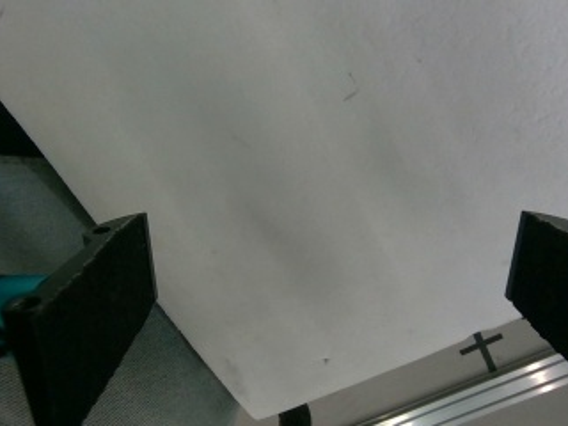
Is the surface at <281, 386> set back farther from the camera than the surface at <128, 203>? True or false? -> true
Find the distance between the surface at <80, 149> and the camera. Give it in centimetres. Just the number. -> 12.9
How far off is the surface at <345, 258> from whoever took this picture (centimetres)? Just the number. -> 14.0
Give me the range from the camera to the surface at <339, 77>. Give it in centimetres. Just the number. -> 12.0
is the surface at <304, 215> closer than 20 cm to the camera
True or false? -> true
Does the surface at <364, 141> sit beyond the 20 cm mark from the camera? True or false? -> false
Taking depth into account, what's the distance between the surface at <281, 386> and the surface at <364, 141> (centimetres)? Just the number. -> 10.5
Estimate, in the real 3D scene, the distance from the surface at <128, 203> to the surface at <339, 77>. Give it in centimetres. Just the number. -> 8.3
